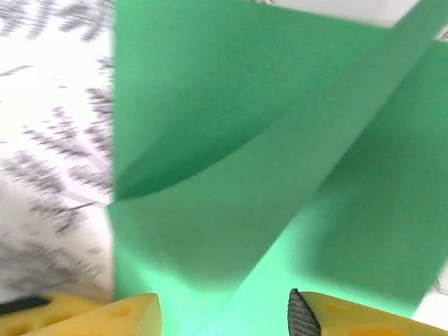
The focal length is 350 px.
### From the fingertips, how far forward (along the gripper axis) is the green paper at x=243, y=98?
1.5 centimetres

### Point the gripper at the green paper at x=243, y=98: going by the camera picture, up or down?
up

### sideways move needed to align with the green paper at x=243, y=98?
right: 0.4 centimetres

